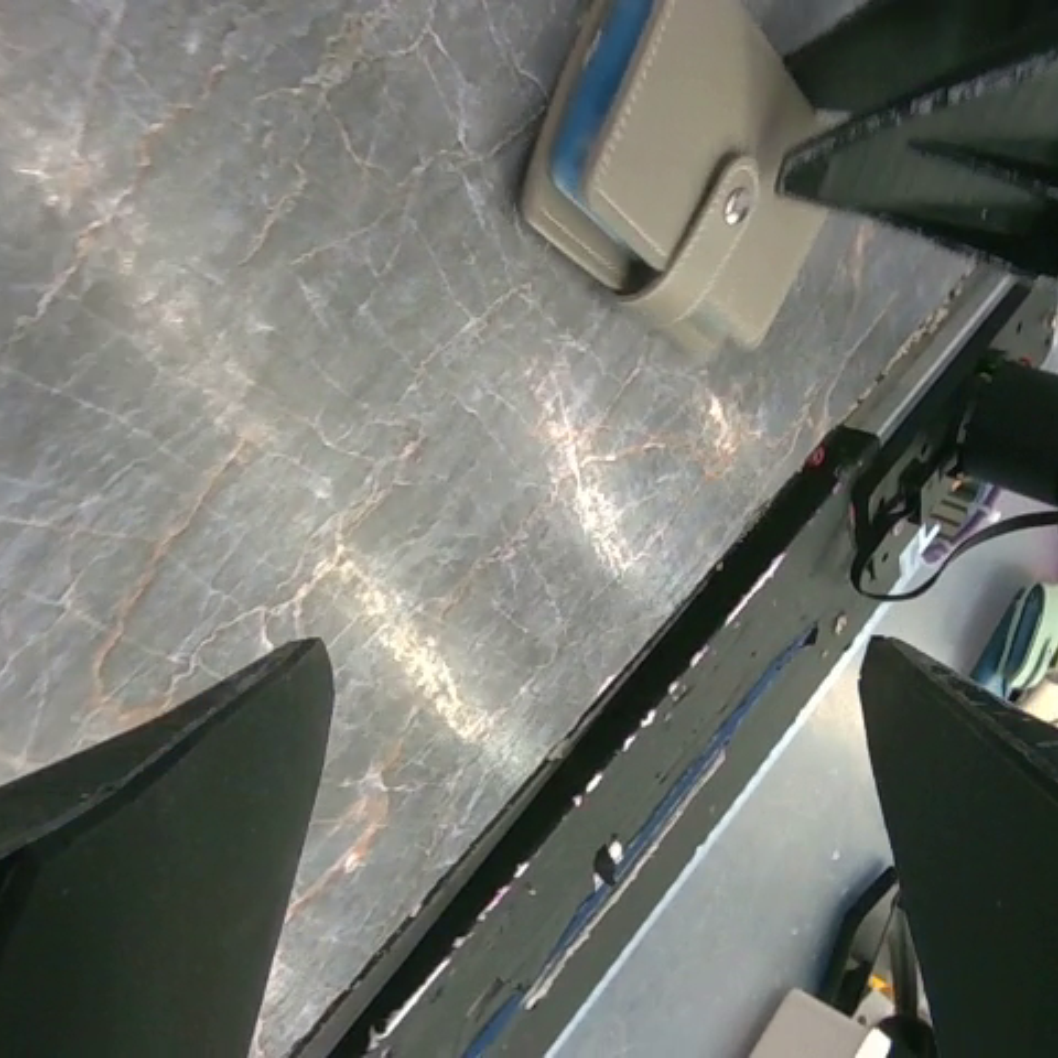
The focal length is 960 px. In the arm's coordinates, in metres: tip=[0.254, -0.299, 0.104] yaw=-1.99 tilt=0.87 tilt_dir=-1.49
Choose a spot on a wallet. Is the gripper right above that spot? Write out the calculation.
Wallet: pixel (657, 166)
Going straight down, the gripper lands at: (269, 465)
Offset right in the image ≈ 0.104 m
Offset up in the image ≈ 0.053 m
Image right, in the arm's axes = (cos(yaw), sin(yaw)) = (cos(-1.99), sin(-1.99)) = (-0.407, -0.913)
Image up, in the arm's axes = (-sin(yaw), cos(yaw)) = (0.913, -0.407)
Move = offset right × image right + offset up × image up = 0.104 × (-0.407, -0.913) + 0.053 × (0.913, -0.407) = (0.006, -0.117) m
Goal = tip + move = (0.254, -0.299) + (0.006, -0.117) = (0.260, -0.416) m
Distance to move = √(0.006² + (-0.117)²) = 0.117 m
Lined up (within 0.02 m)? 0.117 ≥ 0.02, so no
